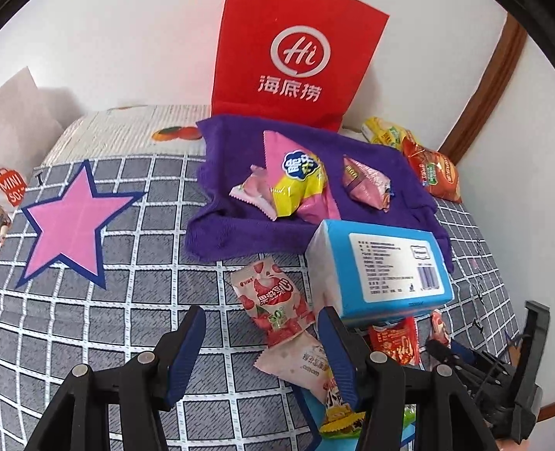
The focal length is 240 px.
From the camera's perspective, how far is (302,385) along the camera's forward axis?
0.521 feet

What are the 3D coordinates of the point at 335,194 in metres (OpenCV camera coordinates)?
(0.080, -0.043, 0.321)

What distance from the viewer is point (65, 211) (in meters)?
0.20

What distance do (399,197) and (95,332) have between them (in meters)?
0.45

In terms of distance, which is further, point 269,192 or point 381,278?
point 269,192

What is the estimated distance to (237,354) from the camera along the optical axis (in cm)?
17.2

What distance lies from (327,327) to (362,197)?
22.9 centimetres

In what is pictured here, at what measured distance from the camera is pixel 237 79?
30.0cm

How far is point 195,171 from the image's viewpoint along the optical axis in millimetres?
283

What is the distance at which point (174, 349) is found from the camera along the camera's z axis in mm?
70

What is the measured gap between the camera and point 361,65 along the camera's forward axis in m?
0.29

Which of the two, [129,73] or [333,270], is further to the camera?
[129,73]

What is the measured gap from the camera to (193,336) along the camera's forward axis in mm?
86

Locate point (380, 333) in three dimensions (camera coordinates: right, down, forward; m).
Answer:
(0.100, 0.100, 0.196)

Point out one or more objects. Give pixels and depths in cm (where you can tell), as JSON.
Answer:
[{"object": "purple cloth", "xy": [226, 221], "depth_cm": 20.6}, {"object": "pink star", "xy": [68, 228], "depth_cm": 19.0}, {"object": "blue tissue pack", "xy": [381, 268], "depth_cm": 19.2}, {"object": "red paper bag", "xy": [297, 54], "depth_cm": 27.4}, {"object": "white bag", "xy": [6, 135]}, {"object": "strawberry packet", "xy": [271, 302], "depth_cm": 18.3}]

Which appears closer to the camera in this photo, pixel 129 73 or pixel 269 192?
pixel 269 192

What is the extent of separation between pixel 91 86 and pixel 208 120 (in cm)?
29.0

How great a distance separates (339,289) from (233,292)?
0.09 metres
